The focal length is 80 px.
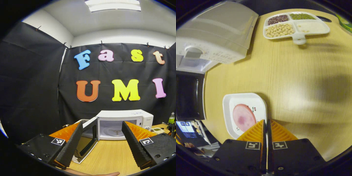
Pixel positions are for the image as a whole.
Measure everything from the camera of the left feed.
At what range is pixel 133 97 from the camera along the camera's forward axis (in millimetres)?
765

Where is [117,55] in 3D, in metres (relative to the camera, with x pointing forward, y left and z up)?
(0.928, -0.377, 0.510)

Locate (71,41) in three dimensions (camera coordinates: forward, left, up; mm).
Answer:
(1800, 532, 1436)

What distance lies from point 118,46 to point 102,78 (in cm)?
63.4

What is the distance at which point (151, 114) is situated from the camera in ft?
1.130

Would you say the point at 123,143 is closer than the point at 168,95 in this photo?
Yes

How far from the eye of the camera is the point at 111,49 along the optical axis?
96.8cm

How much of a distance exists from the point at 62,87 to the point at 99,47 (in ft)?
2.681

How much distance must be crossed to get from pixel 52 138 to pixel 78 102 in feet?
2.844

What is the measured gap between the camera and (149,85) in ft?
2.330

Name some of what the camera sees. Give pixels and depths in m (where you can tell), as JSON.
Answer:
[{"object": "green bottle", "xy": [171, 118]}, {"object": "white microwave", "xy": [125, 114], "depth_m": 0.452}]

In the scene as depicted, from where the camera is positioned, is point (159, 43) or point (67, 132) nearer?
point (67, 132)

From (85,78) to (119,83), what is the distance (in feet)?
1.432

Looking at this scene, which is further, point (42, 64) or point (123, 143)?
point (42, 64)

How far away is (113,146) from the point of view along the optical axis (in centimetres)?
35.2

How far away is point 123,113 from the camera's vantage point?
0.509 meters

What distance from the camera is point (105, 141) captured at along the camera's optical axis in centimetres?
43.0

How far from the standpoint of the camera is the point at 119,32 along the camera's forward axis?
141.7 cm
